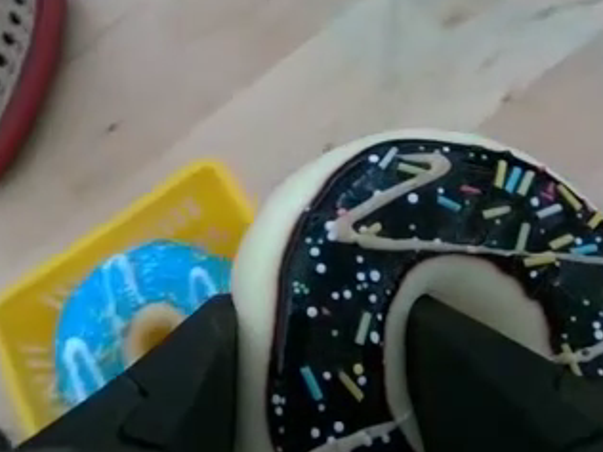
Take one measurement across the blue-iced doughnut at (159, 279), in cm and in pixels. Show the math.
Real size ~ 7.1 cm
Edge pixels: (55, 361), (201, 250)
Size in pixels = sqrt((201 - 55)**2 + (361 - 250)**2) = 183 px
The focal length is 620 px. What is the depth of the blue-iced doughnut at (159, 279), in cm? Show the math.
Distance = focal length * real size / size in pixels = 620 * 7.1 / 183 = 24.1 cm
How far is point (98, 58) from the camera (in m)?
0.356
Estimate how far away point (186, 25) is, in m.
0.346
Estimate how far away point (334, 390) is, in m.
0.088
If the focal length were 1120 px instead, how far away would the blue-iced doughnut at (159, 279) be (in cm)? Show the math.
Distance = focal length * real size / size in pixels = 1120 * 7.1 / 183 = 43.5 cm
